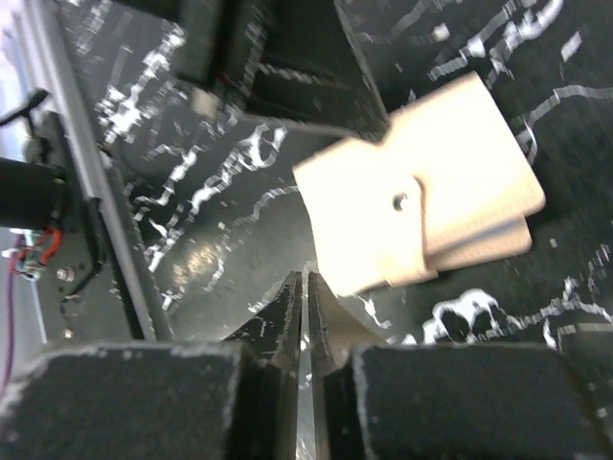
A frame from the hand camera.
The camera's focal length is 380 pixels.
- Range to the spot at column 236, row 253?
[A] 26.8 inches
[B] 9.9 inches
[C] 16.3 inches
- B
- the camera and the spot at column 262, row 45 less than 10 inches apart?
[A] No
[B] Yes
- B
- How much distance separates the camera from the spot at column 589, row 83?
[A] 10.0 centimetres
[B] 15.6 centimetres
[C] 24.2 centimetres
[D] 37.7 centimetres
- B
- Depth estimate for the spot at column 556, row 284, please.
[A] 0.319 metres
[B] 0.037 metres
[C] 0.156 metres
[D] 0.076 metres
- C
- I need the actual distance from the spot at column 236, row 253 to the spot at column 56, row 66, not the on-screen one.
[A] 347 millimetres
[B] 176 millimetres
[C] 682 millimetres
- A
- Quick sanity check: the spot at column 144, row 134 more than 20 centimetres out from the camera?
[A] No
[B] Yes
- B
